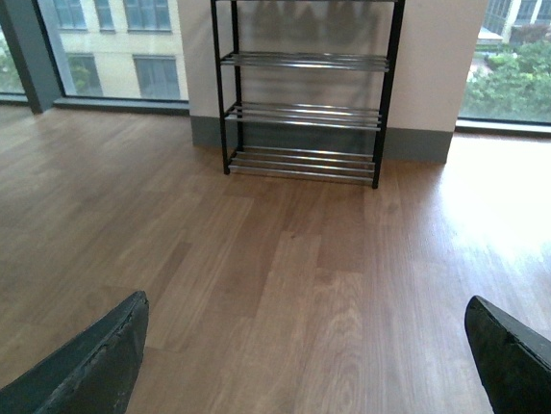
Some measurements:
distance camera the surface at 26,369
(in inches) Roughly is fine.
26 inches.
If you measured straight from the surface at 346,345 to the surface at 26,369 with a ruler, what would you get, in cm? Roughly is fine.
57 centimetres.
